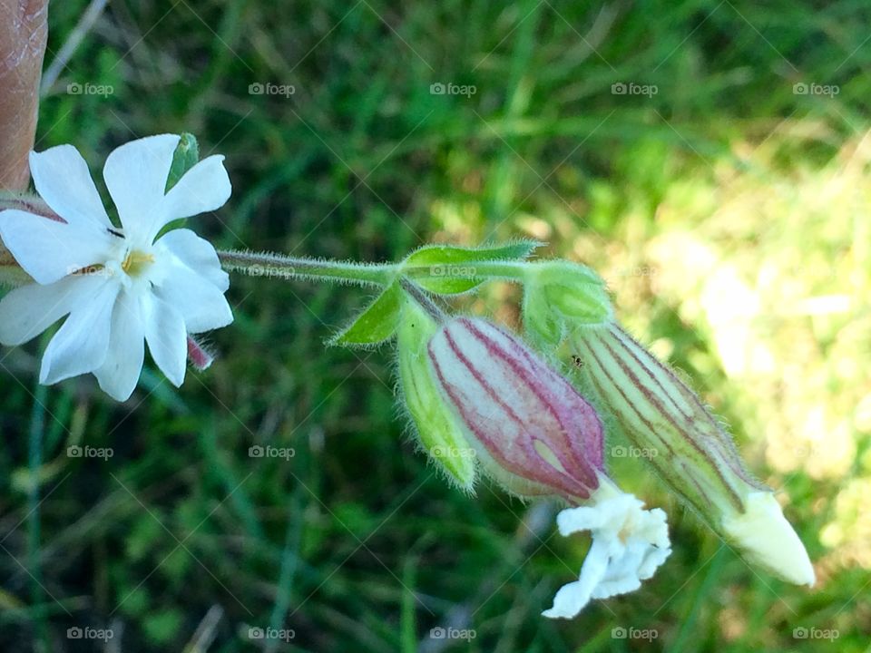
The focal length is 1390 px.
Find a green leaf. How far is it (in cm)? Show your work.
Location: (455, 260)
Edges: (415, 278), (539, 244)
Apparent span = √((539 − 415)² + (278 − 244)²) = 129 px
True span ≈ 1.0 cm
Depth = focal length × true span / apparent span = 1390 × 1.0 / 129 = 10.8 cm
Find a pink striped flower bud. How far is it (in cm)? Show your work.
Location: (548, 453)
Edges: (453, 320), (638, 587)
Apparent span = √((638 − 453)² + (587 − 320)²) = 325 px
True span ≈ 2.5 cm
Depth = focal length × true span / apparent span = 1390 × 2.5 / 325 = 10.7 cm
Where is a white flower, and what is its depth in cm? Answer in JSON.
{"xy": [612, 548], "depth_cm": 10.1}
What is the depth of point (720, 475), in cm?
10.9
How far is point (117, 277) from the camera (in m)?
0.104
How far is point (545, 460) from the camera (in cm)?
10.7
